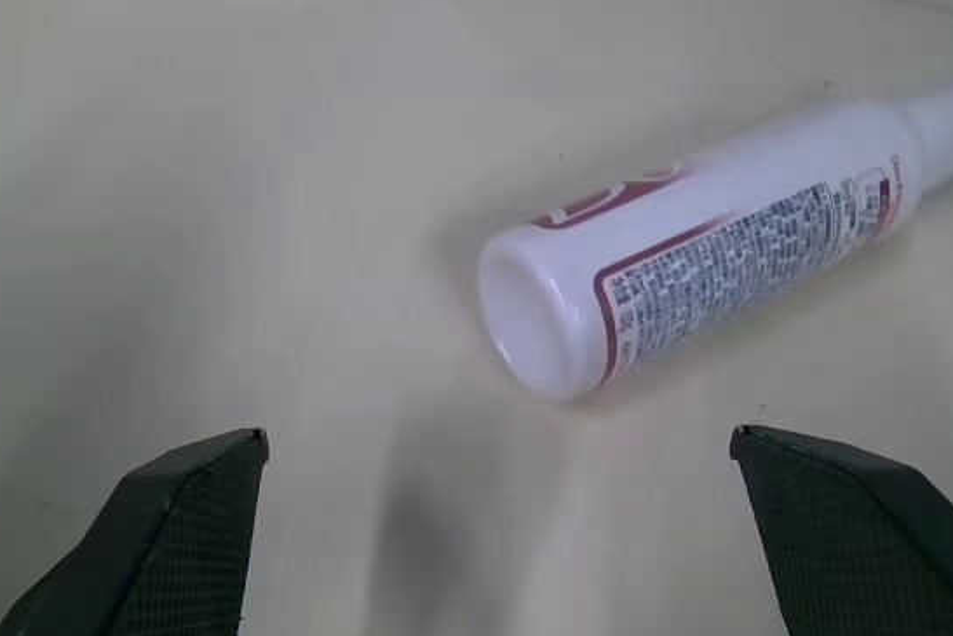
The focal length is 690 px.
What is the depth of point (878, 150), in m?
0.169
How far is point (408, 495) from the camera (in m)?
0.148
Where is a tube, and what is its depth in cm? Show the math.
Location: (709, 248)
Edge pixels: (703, 152), (775, 295)
Span in pixels = √((775 - 703)² + (295 - 152)²) = 160 px
Real span ≈ 3.8 cm
Depth = focal length × real span / span in pixels = 690 × 3.8 / 160 = 16.4 cm
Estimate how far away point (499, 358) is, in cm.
16.9
